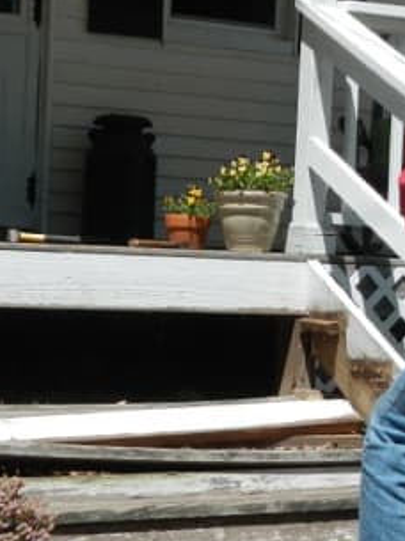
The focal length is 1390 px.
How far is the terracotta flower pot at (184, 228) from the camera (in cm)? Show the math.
Opposite edges: (163, 226), (209, 226)
Physical span ≈ 24.4 cm
Span in the image = 209 − 163 = 46 px
Distance from the camera = focal length × physical span ÷ span in the image = 1390 × 24.4 ÷ 46 = 737.3 cm
